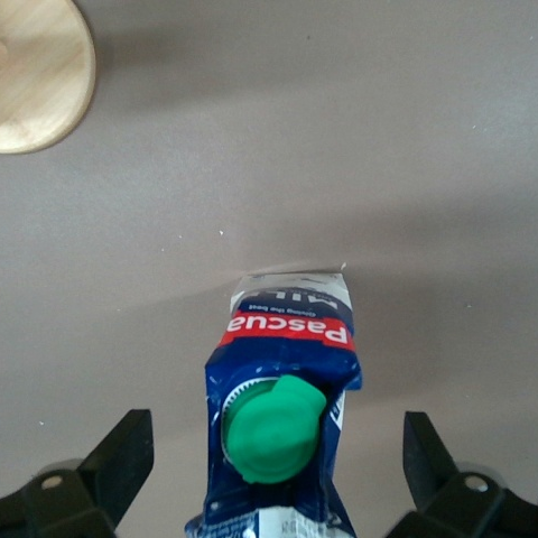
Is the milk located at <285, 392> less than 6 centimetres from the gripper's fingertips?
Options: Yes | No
Yes

